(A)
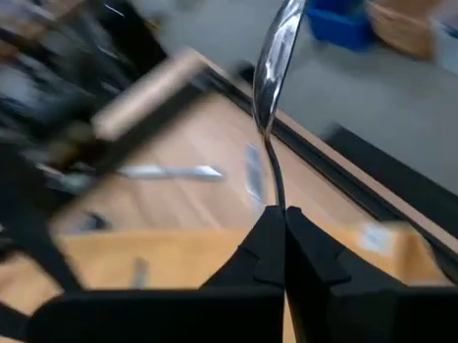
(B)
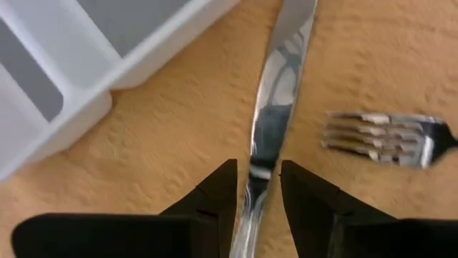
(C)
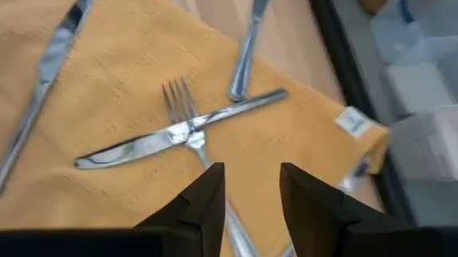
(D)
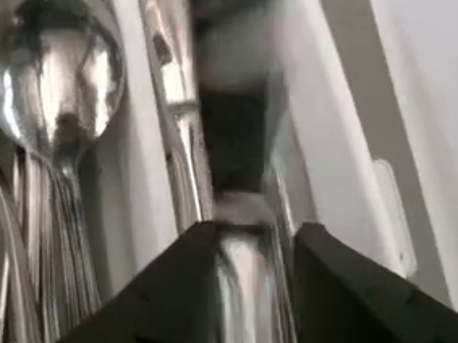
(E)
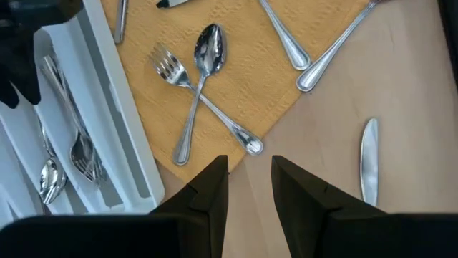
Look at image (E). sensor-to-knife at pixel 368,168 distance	0.27 m
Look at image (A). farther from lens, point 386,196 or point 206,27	Point 206,27
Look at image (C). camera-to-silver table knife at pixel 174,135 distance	0.25 m
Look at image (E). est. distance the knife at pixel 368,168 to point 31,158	0.44 m
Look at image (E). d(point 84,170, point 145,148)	0.09 m
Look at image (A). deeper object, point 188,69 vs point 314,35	Point 314,35
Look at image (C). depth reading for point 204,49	0.29 m
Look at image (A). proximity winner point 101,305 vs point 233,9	Point 101,305
